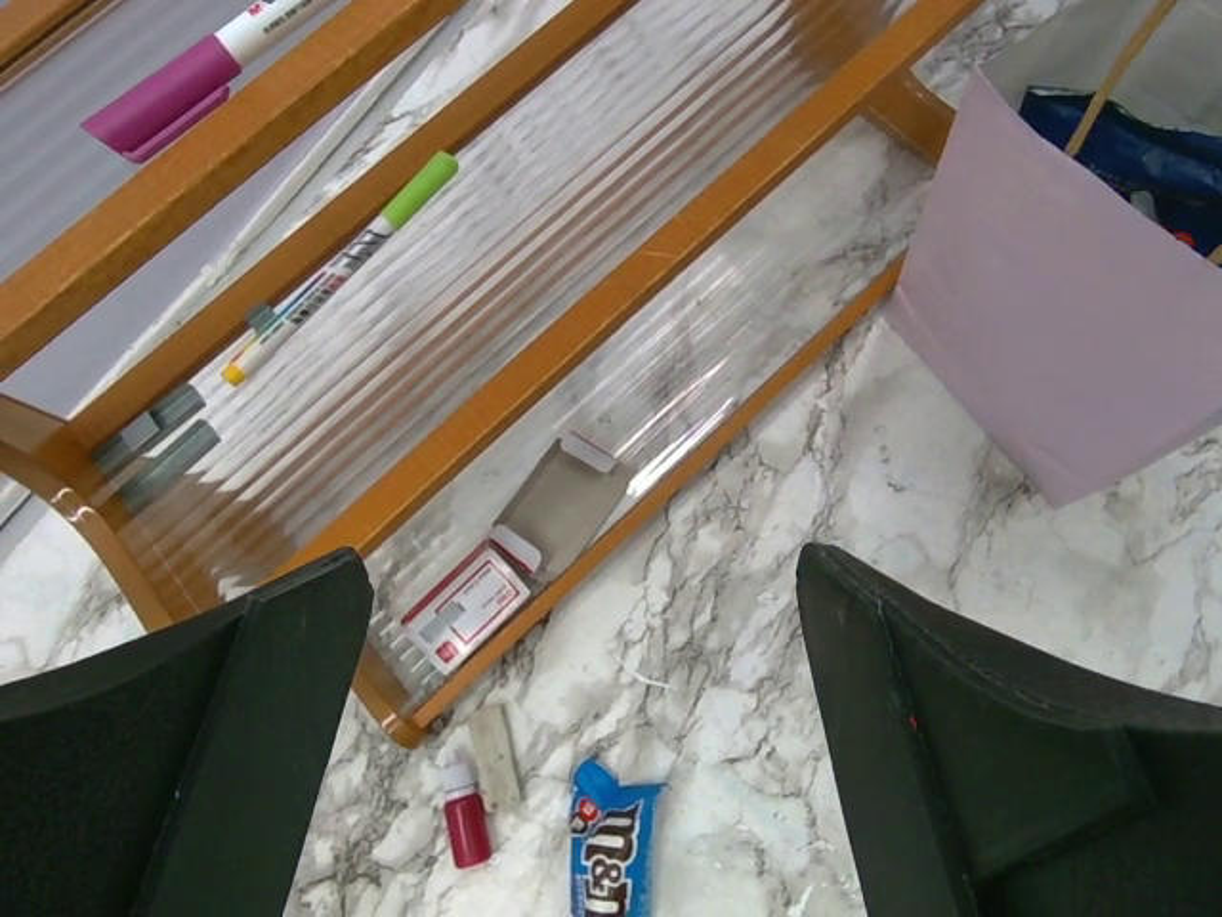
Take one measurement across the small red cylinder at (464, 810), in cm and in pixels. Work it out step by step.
True size ≈ 5.2 cm
Opposite edges: (456, 763), (474, 864)
Size in pixels = √((474 - 456)² + (864 - 763)²) = 103 px
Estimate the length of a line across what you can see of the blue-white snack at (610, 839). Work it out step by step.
True size ≈ 4.0 cm
Opposite edges: (571, 837), (649, 842)
Size in pixels = √((649 - 571)² + (842 - 837)²) = 78 px
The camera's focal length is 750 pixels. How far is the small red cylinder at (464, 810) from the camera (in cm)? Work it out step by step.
Depth = focal length · true size / size in pixels = 750 · 5.2 / 103 = 37.9 cm
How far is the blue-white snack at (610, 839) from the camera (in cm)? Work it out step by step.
Depth = focal length · true size / size in pixels = 750 · 4.0 / 78 = 38.5 cm
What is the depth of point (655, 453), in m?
0.456
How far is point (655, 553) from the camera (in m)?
0.440
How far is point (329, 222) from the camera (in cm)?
34.1
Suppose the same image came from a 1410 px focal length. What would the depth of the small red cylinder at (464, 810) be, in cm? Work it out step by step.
Depth = focal length · true size / size in pixels = 1410 · 5.2 / 103 = 71.2 cm
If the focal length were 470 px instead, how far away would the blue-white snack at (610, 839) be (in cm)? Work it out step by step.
Depth = focal length · true size / size in pixels = 470 · 4.0 / 78 = 24.1 cm
